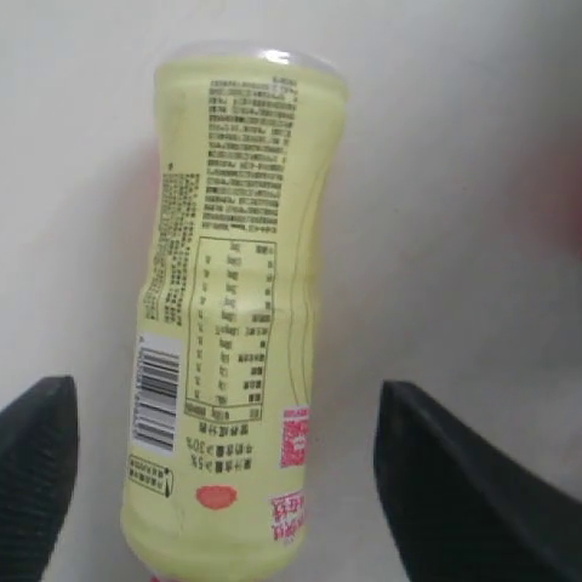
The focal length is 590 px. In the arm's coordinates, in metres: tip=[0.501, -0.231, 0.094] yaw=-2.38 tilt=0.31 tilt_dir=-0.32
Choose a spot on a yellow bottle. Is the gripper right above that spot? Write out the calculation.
Yellow bottle: pixel (229, 304)
Going straight down, the gripper lands at: (261, 355)
Gap right in the image: about -0.009 m
Gap up in the image: about 0.015 m
Image right, in the arm's axes = (cos(yaw), sin(yaw)) = (cos(-2.38), sin(-2.38)) = (-0.724, -0.690)
Image up, in the arm's axes = (-sin(yaw), cos(yaw)) = (0.690, -0.724)
Move = gap right * image right + gap up * image up = -0.009 * (-0.724, -0.690) + 0.015 * (0.690, -0.724) = (0.017, -0.005) m
Goal = tip + move = (0.501, -0.231) + (0.017, -0.005) = (0.518, -0.236) m
Length of the move = sqrt(0.017^2 + (-0.005)^2) = 0.018 m
Lined up (within 0.02 m)? 0.018 < 0.02, so yes
